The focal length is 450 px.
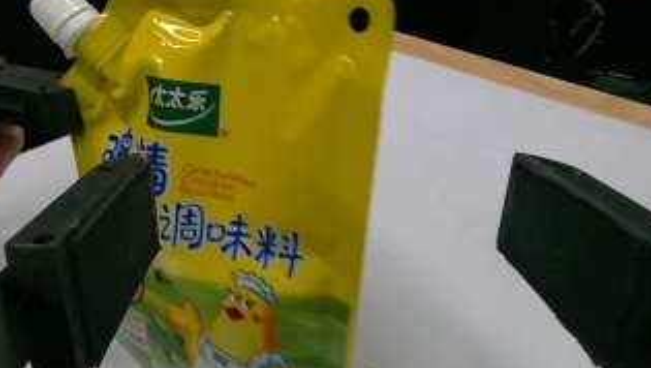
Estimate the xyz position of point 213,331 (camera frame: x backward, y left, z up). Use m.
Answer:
(-0.172, 0.043, -0.057)

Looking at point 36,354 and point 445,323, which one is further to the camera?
point 445,323

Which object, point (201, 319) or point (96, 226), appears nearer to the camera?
point (96, 226)

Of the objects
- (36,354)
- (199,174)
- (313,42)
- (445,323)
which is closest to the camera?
(36,354)

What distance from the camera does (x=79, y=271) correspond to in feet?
0.206

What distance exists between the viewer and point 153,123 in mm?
163

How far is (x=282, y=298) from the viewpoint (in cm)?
15.9

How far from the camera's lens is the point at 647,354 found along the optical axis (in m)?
0.073

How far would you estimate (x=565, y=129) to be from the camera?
40.1 centimetres

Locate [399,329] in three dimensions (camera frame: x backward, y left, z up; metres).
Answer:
(-0.262, -0.041, -0.082)

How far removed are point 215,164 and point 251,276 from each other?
0.041 metres

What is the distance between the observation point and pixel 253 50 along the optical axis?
142 mm

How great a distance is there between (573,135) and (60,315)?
417mm

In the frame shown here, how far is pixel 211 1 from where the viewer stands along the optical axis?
147mm

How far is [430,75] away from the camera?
0.502 m

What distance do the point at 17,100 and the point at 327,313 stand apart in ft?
0.519

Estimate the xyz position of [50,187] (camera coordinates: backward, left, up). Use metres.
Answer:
(-0.392, 0.252, -0.003)

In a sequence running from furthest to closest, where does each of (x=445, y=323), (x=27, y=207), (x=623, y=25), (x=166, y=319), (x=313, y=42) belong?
(x=623, y=25) → (x=27, y=207) → (x=445, y=323) → (x=166, y=319) → (x=313, y=42)

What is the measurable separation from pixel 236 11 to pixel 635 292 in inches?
5.00

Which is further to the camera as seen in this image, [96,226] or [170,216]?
[170,216]

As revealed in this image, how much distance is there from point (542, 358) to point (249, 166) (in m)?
0.190

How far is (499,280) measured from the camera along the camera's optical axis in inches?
11.14

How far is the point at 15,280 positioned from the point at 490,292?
263mm
